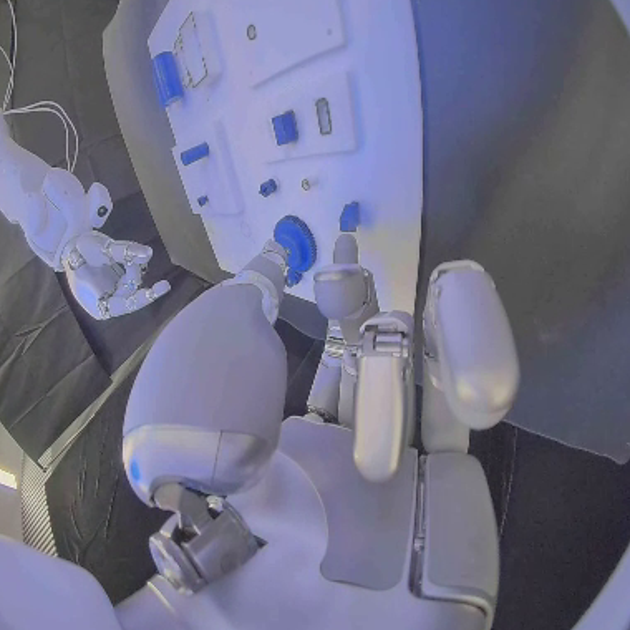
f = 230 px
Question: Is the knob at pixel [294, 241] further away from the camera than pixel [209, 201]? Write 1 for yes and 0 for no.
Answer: 0

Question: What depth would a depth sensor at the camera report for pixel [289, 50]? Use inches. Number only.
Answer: 5.1

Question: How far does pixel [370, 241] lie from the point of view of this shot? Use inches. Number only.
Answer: 8.2

